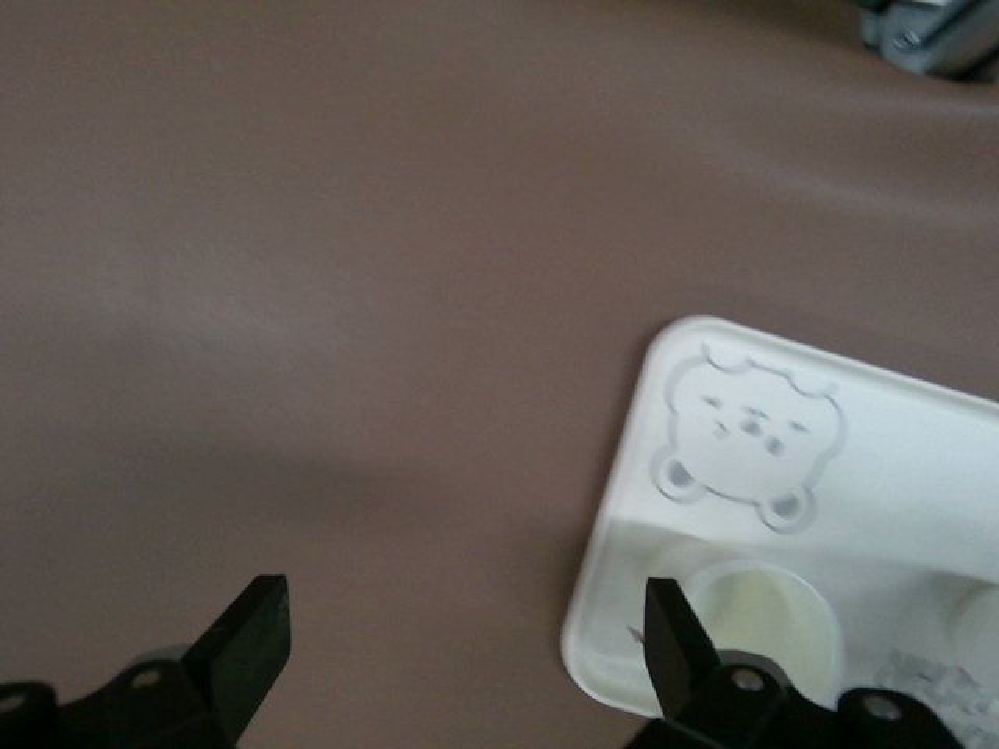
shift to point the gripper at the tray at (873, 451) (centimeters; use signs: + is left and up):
-22, 1
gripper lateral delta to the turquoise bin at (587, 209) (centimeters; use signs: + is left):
Not in frame
